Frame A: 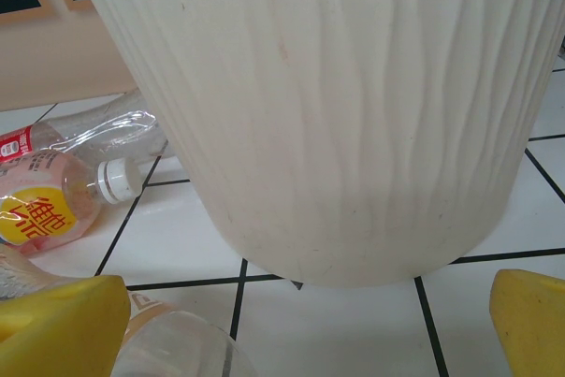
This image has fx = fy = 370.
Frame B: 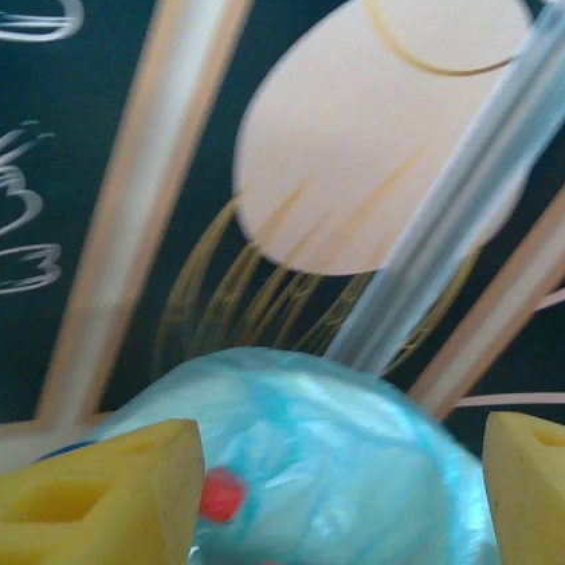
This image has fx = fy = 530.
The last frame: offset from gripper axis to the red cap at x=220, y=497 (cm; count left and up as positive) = (6.4, -18.5)
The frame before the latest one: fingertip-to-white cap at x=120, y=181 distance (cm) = 19.9
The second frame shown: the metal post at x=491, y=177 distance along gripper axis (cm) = 33.5
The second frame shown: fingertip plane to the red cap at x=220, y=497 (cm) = 13.5
